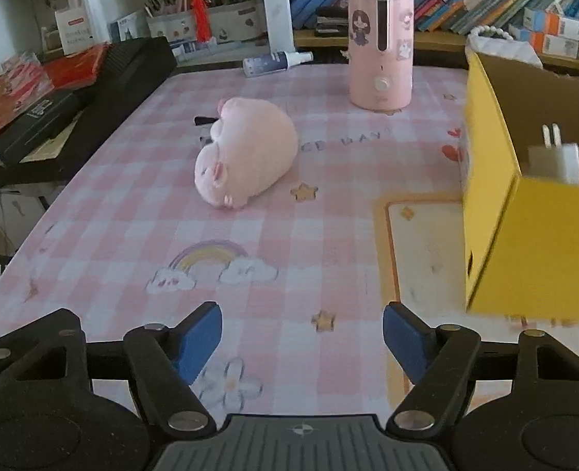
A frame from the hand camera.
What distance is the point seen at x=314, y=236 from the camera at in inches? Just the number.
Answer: 12.6
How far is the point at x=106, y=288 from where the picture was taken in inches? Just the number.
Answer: 11.7
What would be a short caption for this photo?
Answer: Robot gripper above a patterned tabletop
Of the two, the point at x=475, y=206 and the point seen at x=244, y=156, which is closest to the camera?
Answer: point at x=475, y=206
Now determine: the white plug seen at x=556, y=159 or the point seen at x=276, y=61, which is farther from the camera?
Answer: point seen at x=276, y=61
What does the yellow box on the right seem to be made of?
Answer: Cardboard
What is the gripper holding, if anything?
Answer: Nothing
